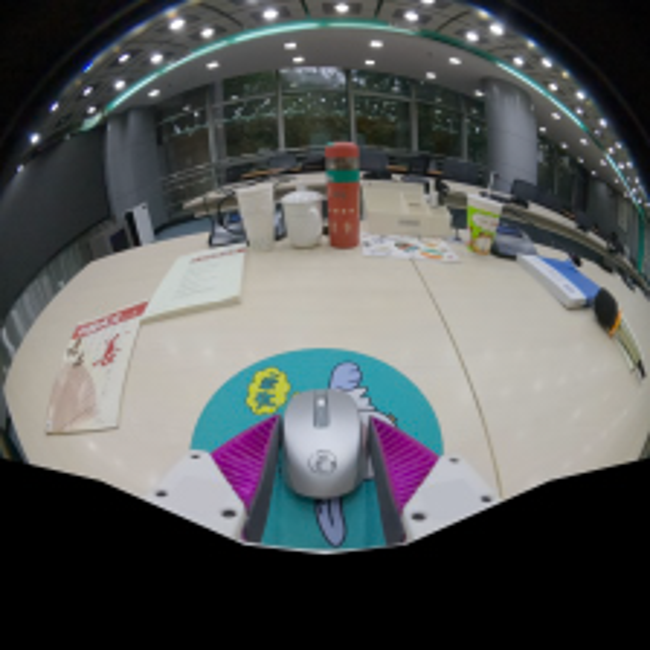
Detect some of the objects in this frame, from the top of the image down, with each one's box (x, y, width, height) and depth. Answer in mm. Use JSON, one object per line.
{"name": "red thermos bottle", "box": [325, 142, 35, 108], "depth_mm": 405}
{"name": "beige box", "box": [360, 180, 93, 58], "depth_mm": 583}
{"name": "white paper cup", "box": [235, 183, 41, 69], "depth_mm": 462}
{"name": "white ceramic mug", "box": [281, 186, 41, 61], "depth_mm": 463}
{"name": "green and white cup", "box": [467, 194, 35, 61], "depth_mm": 424}
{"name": "colorful sticker sheet", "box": [363, 235, 95, 26], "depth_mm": 528}
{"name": "white notepad", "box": [142, 244, 105, 78], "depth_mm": 423}
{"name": "teal mouse pad", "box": [192, 348, 252, 203], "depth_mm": 240}

